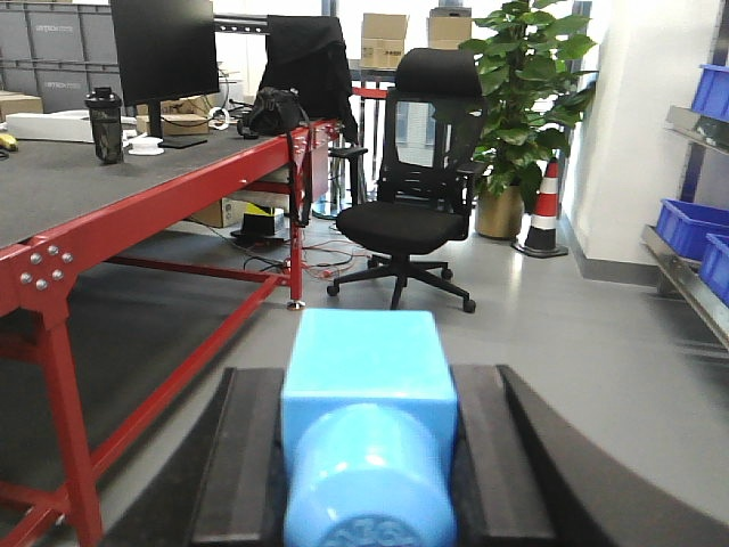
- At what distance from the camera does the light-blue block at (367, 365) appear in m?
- It's roughly 0.10 m from the lens.
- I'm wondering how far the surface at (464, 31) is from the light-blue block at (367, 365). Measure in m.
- Somewhere around 3.78 m.
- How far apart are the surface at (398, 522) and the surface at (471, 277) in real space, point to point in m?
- Approximately 3.12 m.
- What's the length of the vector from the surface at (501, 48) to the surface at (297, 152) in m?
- Roughly 1.56 m in a straight line.
